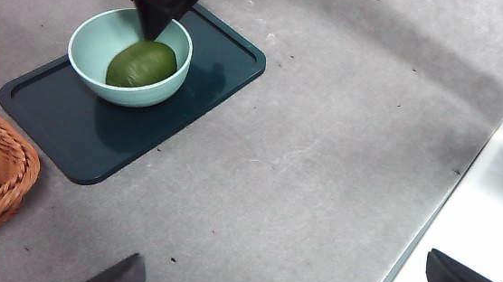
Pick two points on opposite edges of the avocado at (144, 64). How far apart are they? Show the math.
Physical size ≈ 6.8 cm
Edge pixels: (109, 64), (176, 64)
Size in pixels = 176 - 109 = 67 px
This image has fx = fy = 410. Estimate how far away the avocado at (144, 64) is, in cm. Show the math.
Depth = focal length * physical size / size in pixels = 410 * 6.8 / 67 = 41.6 cm
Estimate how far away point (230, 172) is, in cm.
43.2
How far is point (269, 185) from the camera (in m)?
0.429
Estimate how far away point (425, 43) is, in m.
0.591
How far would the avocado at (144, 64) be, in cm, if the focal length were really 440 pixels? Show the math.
Depth = focal length * physical size / size in pixels = 440 * 6.8 / 67 = 44.7 cm
